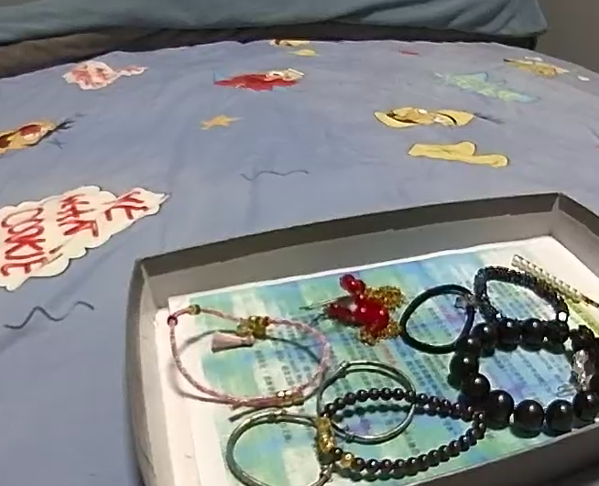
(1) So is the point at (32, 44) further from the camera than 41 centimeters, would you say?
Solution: Yep
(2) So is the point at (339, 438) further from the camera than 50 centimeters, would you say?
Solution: Nope
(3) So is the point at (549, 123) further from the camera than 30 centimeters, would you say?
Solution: Yep
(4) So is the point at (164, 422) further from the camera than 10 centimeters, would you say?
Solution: Yep
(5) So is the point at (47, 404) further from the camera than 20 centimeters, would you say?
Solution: Yep
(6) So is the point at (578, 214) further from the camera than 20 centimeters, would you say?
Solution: Yep
